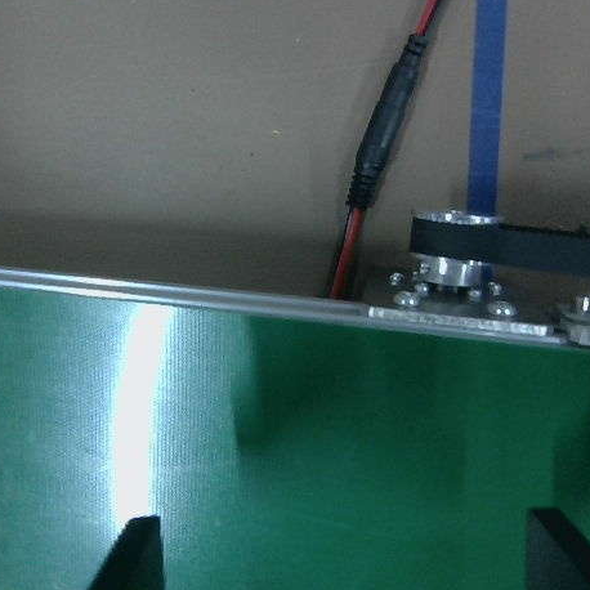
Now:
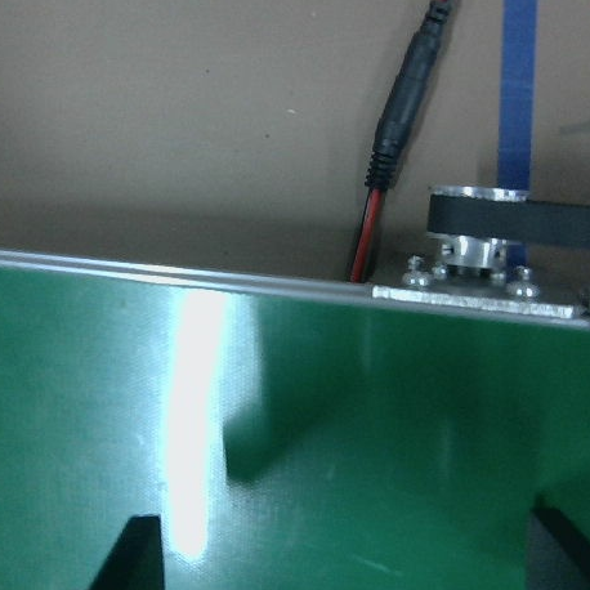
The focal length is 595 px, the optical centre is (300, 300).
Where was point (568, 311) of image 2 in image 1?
[543, 329]
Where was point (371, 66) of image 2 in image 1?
[352, 91]
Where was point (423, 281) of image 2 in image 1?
[412, 301]
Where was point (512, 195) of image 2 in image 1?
[487, 221]
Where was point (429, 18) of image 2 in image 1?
[408, 51]
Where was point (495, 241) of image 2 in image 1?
[472, 263]
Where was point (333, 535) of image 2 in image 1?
[327, 534]
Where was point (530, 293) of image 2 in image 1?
[508, 312]
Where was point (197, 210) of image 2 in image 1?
[181, 224]
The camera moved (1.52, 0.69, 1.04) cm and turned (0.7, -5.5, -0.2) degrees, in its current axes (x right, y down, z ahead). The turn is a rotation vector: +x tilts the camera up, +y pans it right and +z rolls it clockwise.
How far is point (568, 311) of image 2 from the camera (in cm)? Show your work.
In image 1: (543, 329)
Lens distortion: small
With the camera's turn undone = (543, 329) rotated by (-0.7, 5.5, 0.2) degrees = (613, 339)
Shift in x = 613 - 568 = 45 px
Pixels from centre = 613 - 300 = 313 px
Depth = (focal length × move right - pixels from centre × move ahead) / shift = (595 × 1.52 - 313 × 1.04) / 45 = (904.4 - 325.52) / 45 = 578.88 / 45 = 12.9 cm
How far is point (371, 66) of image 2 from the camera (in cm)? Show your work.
In image 1: (352, 91)
Lens distortion: small
With the camera's turn undone = (352, 91) rotated by (-0.7, 5.5, 0.2) degrees = (411, 97)
Shift in x = 411 - 371 = 40 px
Pixels from centre = 411 - 300 = 111 px
Depth = (focal length × move right - pixels from centre × move ahead) / shift = (595 × 1.52 - 111 × 1.04) / 40 = (904.4 - 115.44) / 40 = 788.96 / 40 = 19.7 cm
